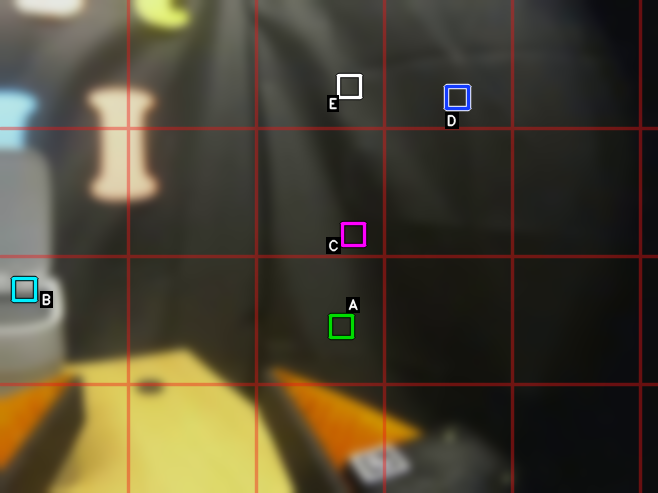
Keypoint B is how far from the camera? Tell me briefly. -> Roughly 32.9cm from the viewpoint.
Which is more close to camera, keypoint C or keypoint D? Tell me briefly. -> keypoint D
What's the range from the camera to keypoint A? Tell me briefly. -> Roughly 91.5cm from the viewpoint.
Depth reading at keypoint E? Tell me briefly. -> Around 83.6cm.
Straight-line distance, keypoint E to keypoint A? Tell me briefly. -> Roughly 68.1cm in a straight line.
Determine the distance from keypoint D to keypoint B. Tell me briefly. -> 93.0cm or so.
